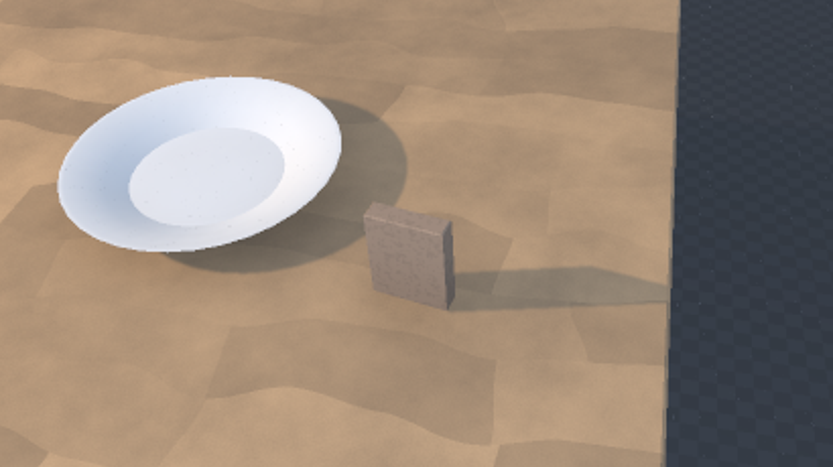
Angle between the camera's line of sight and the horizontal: 43°
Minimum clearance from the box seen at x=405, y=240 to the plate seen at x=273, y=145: 2.2 inches
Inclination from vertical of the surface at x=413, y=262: 0°
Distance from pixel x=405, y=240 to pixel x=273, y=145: 6.4 inches
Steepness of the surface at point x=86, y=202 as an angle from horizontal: 23°
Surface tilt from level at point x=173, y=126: 24°
